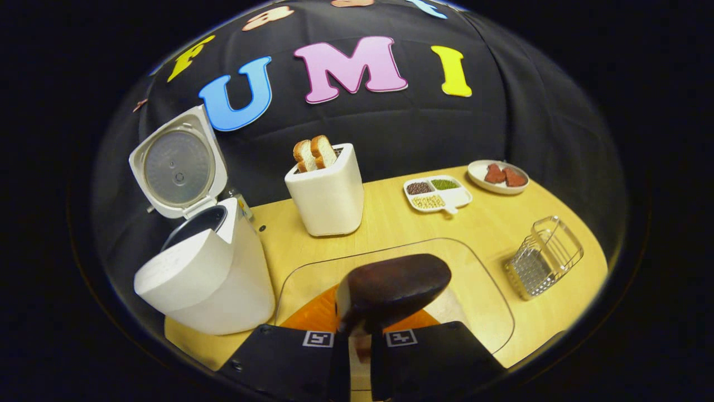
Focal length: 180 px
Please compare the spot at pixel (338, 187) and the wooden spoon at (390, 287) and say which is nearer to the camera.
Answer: The wooden spoon at (390, 287).
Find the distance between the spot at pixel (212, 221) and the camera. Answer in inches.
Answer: Close to 11.4 in.
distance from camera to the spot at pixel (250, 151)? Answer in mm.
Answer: Roughly 545 mm.
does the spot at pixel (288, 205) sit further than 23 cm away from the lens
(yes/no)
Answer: Yes
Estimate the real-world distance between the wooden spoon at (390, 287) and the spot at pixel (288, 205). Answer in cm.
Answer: It comes to 56.2 cm.
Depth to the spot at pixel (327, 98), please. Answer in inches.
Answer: Close to 19.2 in.
